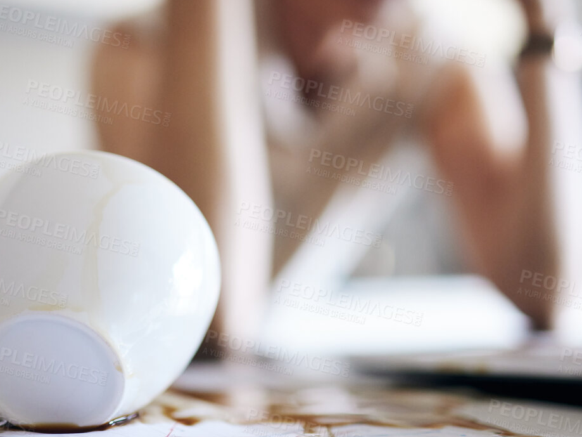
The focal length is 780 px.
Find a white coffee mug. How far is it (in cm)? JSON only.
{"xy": [80, 290], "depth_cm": 23.7}
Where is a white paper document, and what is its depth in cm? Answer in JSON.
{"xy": [324, 427], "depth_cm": 27.1}
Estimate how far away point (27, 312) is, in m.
0.237
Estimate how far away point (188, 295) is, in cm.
25.6
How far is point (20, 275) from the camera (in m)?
0.238
